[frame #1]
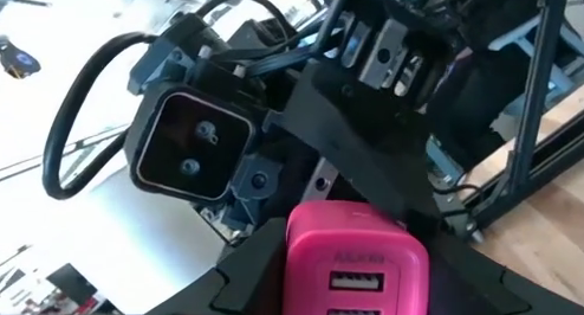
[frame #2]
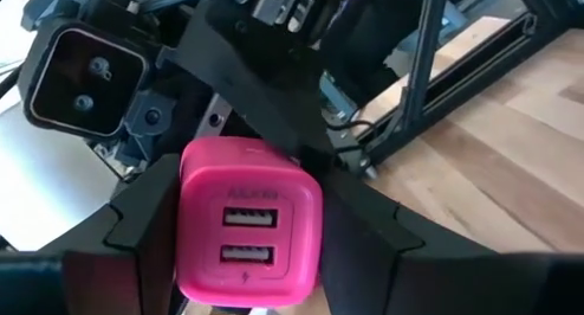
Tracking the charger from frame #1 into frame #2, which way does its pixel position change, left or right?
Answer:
left
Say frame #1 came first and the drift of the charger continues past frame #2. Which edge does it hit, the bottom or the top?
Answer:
the top
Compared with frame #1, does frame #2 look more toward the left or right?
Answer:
right
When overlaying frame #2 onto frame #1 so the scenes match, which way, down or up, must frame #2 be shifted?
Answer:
down
